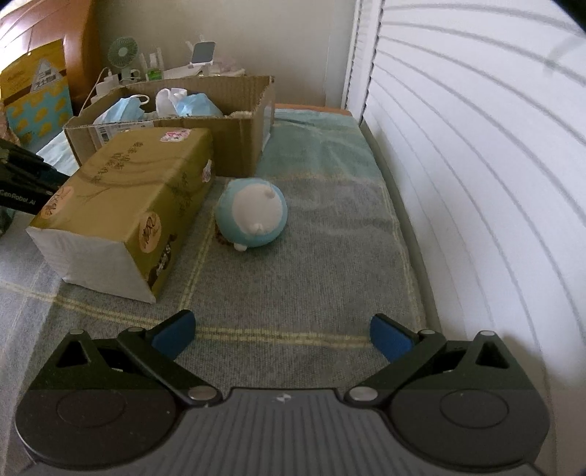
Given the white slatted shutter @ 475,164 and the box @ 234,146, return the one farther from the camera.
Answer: box
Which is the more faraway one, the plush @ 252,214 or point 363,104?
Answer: point 363,104
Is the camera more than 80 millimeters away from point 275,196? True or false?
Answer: true
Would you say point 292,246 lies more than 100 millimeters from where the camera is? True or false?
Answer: true
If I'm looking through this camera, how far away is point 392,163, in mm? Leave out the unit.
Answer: 285
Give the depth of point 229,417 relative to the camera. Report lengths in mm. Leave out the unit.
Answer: 47
